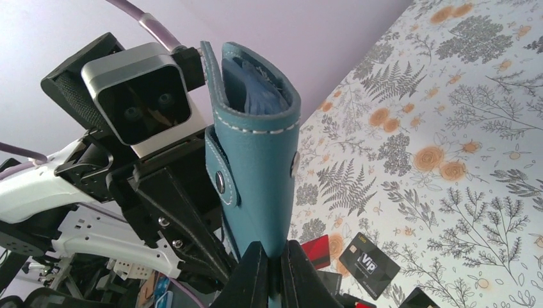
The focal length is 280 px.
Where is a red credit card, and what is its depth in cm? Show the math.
Position in the image: (316, 248)
Edge pixels: (314, 239), (325, 267)
Size in the image = √((325 - 314)² + (267 - 239)²) = 30 px
True size ≈ 5.2 cm
Depth = focal length · true size / size in the image = 280 · 5.2 / 30 = 48.5 cm
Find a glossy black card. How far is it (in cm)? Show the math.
Position in the image: (372, 267)
Edge pixels: (347, 247), (388, 284)
Size in the image = √((388 - 347)² + (284 - 247)²) = 55 px
True size ≈ 7.9 cm
Depth = focal length · true size / size in the image = 280 · 7.9 / 55 = 40.2 cm
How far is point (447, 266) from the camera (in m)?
0.307
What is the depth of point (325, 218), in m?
0.487
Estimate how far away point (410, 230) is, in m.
0.360
